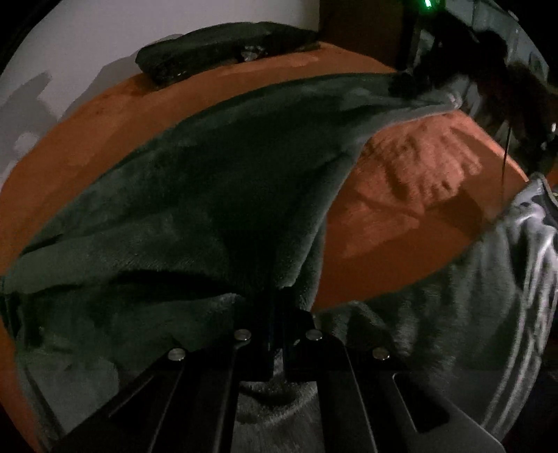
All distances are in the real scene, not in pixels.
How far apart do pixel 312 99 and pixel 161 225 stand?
0.742ft

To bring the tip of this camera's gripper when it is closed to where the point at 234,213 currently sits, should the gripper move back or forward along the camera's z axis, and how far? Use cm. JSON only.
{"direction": "forward", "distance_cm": 4.4}

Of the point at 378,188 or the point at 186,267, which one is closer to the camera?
the point at 186,267

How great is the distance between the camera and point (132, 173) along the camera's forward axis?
0.199 m

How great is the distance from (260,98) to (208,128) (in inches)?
3.01

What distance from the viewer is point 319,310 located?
0.159 m

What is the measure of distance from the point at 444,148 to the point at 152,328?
0.463m

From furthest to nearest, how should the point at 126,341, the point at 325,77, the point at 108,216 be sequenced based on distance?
the point at 325,77 > the point at 108,216 > the point at 126,341

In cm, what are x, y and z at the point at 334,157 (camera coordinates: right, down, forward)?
(5.5, -7.3, 19.3)

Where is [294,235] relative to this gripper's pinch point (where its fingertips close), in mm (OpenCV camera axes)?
(13, -33, 27)

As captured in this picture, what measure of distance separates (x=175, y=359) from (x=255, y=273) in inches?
3.60

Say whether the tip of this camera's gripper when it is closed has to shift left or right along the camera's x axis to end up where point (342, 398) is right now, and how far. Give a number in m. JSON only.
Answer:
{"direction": "right", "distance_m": 0.019}

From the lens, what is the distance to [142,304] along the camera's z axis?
146 millimetres

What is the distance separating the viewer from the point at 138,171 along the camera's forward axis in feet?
0.655

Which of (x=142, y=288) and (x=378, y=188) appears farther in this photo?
(x=378, y=188)

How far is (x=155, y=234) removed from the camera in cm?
17.0

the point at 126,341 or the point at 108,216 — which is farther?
the point at 108,216

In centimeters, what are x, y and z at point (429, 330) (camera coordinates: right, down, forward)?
(12.6, 8.0, 13.1)

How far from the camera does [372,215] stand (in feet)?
0.657

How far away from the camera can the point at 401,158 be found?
0.793 feet

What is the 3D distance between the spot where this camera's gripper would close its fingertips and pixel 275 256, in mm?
30

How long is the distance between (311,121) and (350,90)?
0.106 m

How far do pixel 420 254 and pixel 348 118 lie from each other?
0.169 meters

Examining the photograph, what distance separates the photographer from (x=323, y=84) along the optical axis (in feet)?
0.801

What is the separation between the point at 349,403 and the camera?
0.045 meters

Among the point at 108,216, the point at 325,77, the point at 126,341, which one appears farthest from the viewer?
the point at 325,77

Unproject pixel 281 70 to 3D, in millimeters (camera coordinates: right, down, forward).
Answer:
(10, -363, 379)
